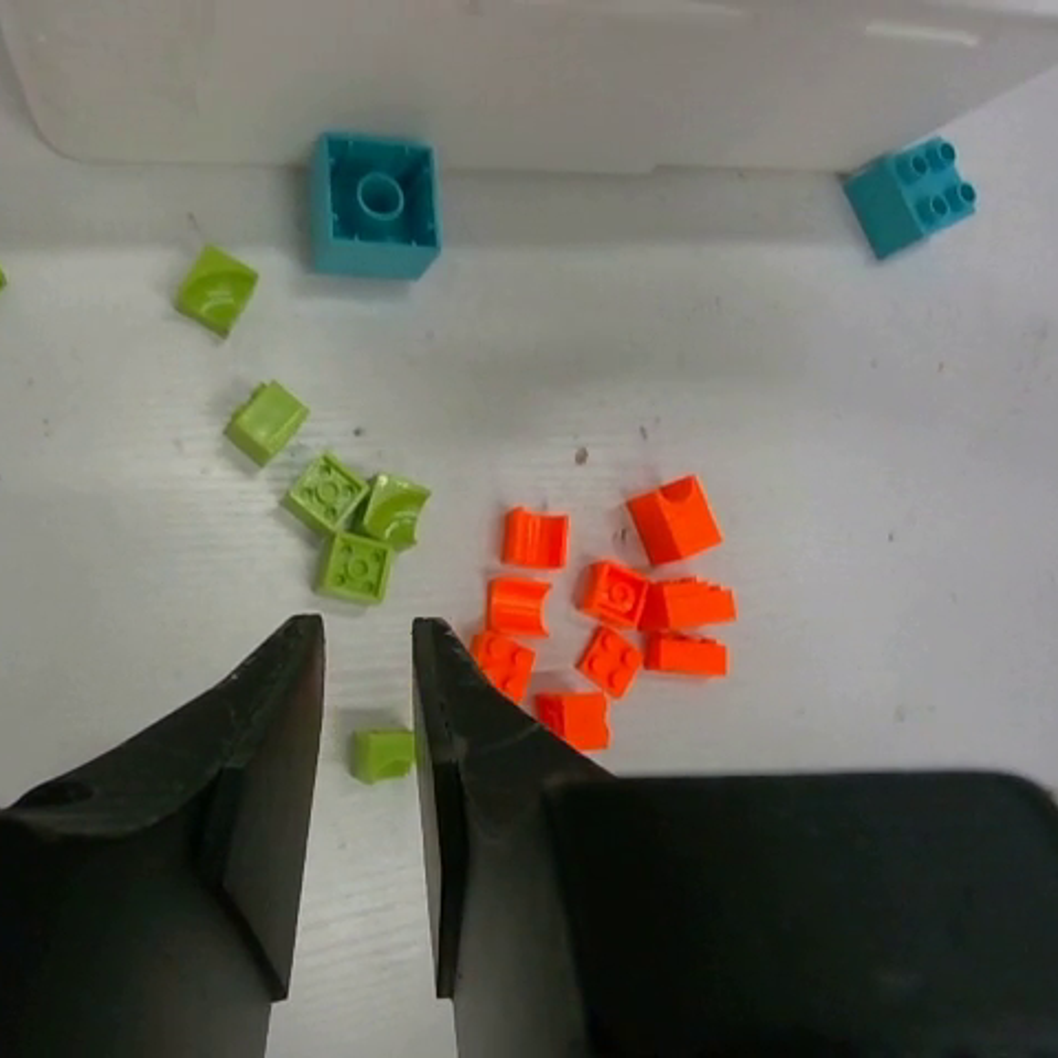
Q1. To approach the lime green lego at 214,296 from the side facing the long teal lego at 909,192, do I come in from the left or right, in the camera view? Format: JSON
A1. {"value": "right"}

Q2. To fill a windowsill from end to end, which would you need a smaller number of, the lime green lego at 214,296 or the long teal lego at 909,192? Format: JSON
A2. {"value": "the long teal lego"}

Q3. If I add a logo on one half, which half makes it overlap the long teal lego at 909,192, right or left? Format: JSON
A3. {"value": "right"}

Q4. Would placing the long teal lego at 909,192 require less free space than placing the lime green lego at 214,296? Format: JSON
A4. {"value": "no"}

